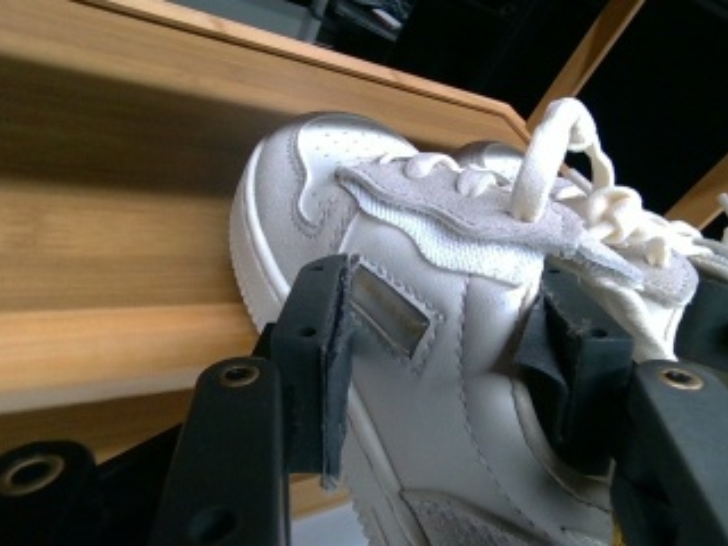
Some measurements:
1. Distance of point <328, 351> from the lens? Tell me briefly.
Approximately 0.080 m.
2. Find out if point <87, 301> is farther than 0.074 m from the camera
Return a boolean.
True
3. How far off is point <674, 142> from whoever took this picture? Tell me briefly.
Close to 1.045 m.
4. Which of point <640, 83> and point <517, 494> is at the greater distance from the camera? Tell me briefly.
point <640, 83>
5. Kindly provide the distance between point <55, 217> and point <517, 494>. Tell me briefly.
0.143 m or so.
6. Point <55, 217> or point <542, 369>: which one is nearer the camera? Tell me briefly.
point <542, 369>
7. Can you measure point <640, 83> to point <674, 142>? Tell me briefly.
Around 0.160 m.
